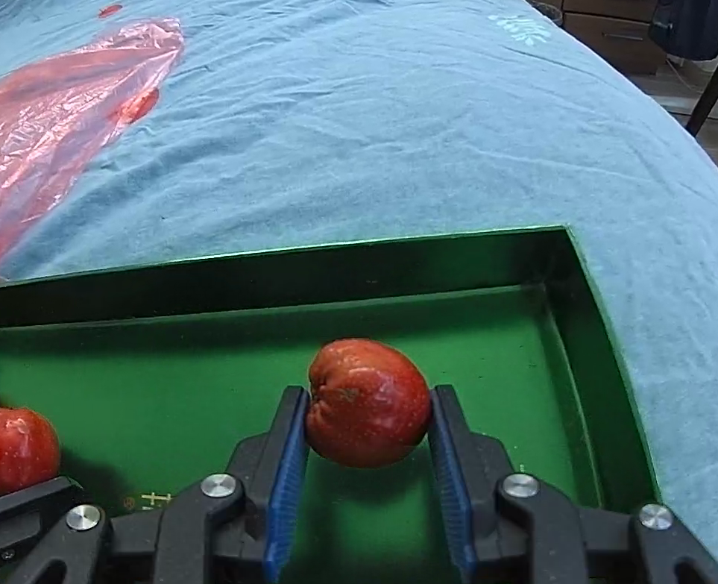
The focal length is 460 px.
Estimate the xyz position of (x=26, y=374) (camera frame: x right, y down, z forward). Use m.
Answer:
(-0.151, 0.039, 0.167)

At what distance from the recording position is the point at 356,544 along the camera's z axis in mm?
123

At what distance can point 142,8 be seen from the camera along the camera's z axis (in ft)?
1.642

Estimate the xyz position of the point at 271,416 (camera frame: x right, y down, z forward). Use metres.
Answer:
(-0.030, 0.042, 0.151)

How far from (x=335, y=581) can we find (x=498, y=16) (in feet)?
1.583

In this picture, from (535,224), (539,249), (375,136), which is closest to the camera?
(539,249)

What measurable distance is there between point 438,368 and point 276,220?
0.332ft

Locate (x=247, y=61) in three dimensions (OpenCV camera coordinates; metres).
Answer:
(-0.089, -0.182, 0.325)

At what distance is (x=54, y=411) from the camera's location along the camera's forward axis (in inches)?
6.13

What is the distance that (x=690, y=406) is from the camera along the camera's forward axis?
0.128m

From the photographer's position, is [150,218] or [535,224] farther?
[150,218]

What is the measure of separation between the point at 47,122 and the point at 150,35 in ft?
0.550

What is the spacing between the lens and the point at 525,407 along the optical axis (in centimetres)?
14.4

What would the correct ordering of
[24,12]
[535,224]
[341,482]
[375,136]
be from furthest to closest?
[24,12] > [375,136] > [535,224] > [341,482]

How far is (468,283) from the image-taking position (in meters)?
0.169

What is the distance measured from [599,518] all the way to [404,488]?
0.071 m

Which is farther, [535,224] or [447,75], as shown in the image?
[447,75]

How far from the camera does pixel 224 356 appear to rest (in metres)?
0.166

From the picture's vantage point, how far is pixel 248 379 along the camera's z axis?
0.160 metres

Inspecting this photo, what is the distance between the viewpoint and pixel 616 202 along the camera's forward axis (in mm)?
195

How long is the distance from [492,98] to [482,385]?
0.196 m

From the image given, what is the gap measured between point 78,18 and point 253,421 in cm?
74.2

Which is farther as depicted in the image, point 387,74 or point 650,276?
point 387,74
